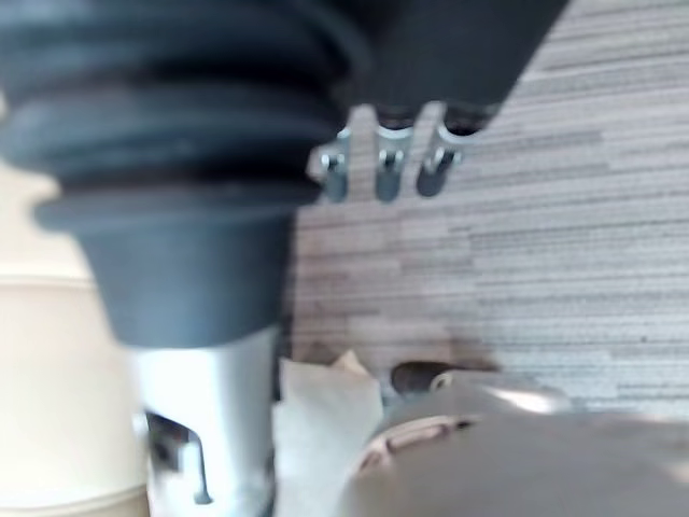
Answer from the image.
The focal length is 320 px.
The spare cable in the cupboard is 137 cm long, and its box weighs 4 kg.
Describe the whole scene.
A blurry, close view shows a dark ribbed part with a silver metal end, and three small metal prongs hanging from a black piece. Behind them is a floor with grey streaks, with a cream padded surface on the left. Pale grey and whitish items and a small dark object are near the bottom.
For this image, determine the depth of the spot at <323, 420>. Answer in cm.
Roughly 35.3 cm
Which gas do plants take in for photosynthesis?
Carbon dioxide
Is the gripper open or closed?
Can't tell from this view
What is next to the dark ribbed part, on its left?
A cream padded surface is to the left of the dark ribbed part.
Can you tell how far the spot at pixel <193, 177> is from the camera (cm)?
Roughly 5.8 cm
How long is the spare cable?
137 cm
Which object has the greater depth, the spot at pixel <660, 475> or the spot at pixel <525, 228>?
The spot at pixel <525, 228>
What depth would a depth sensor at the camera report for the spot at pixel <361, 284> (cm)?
Roughly 62.4 cm
